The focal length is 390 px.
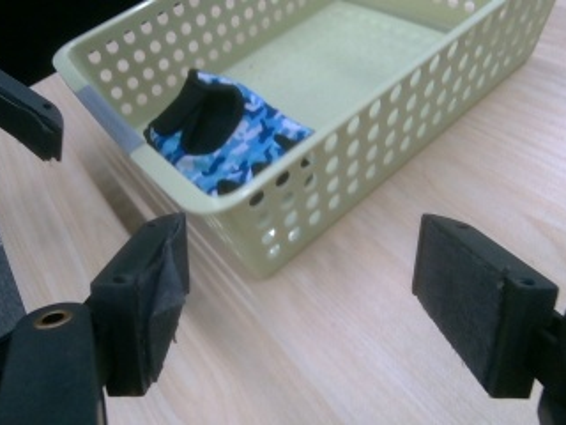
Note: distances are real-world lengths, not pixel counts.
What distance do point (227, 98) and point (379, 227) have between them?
0.434ft

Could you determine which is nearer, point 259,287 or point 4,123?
point 4,123

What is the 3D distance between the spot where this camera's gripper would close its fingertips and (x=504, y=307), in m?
0.057

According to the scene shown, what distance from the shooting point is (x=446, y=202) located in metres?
0.233

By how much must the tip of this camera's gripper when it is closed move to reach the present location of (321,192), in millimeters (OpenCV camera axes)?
(16, -17, 88)

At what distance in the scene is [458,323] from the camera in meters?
0.083

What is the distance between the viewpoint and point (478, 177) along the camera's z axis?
23.9 centimetres

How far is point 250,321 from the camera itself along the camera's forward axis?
0.210m

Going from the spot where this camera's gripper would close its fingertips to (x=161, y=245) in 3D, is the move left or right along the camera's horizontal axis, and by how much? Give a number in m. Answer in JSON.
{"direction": "left", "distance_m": 0.029}

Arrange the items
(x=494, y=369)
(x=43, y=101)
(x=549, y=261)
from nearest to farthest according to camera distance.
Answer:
(x=494, y=369)
(x=43, y=101)
(x=549, y=261)

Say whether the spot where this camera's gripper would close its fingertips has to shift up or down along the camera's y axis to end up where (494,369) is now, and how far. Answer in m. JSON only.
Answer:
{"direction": "down", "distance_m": 0.022}

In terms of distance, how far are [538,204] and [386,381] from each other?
13.4 cm

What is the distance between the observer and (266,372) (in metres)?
0.192

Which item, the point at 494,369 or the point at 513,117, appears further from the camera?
the point at 513,117

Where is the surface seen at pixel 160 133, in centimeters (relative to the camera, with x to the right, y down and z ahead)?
(-8.7, -5.6, 26.9)

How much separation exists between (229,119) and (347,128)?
105 mm

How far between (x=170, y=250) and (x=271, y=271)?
14.2 cm

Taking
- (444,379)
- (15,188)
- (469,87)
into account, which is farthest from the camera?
(15,188)

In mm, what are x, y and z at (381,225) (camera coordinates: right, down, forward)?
(58, 8, 230)

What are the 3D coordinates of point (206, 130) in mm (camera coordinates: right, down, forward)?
(-53, -57, 262)

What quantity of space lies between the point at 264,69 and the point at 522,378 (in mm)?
317

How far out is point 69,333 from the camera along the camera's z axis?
5.9 centimetres

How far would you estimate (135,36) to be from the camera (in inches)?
11.30

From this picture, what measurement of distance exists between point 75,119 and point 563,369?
0.391m

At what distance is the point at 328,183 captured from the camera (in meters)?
0.199

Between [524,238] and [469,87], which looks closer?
[524,238]

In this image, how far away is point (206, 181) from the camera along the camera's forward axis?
0.802 feet
